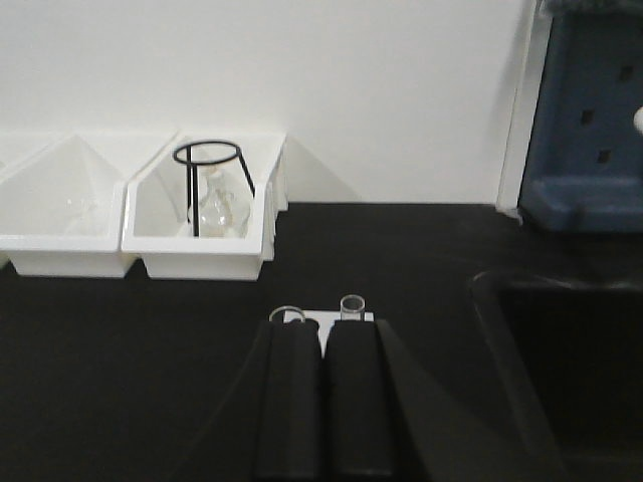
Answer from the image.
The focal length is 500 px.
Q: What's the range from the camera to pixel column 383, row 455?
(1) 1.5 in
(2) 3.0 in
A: (2)
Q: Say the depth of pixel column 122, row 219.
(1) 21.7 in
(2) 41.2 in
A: (1)
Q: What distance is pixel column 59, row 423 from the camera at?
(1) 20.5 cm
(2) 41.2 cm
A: (2)
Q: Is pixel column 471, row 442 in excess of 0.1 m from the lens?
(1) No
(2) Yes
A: (1)
